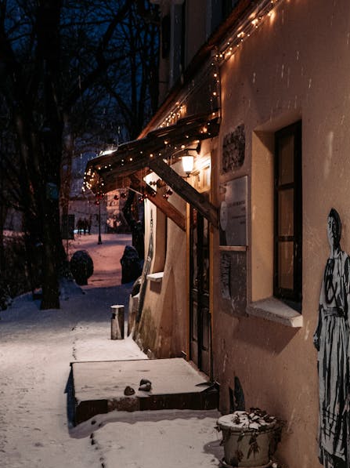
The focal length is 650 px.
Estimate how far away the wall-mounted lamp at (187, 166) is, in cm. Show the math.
Edges: (187, 154), (188, 177)
Real size ≈ 31.5 cm
Apparent size = √((188 − 187)² + (177 − 154)²) = 23 px
Depth = focal length × real size ÷ apparent size = 650 × 31.5 ÷ 23 = 890.2 cm
